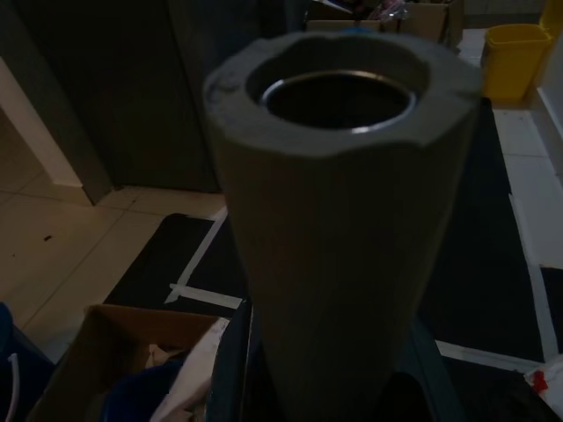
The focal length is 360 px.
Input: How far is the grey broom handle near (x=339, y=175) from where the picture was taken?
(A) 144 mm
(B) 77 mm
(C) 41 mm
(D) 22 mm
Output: (C)
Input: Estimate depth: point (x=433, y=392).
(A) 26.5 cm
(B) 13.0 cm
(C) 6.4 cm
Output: (C)
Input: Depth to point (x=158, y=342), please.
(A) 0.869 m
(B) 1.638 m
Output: (A)
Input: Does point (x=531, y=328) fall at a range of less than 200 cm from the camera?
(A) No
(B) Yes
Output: (B)
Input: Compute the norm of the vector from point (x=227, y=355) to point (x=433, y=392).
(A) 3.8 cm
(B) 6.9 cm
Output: (A)
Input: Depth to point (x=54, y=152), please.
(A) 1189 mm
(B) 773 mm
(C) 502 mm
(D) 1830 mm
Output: (A)
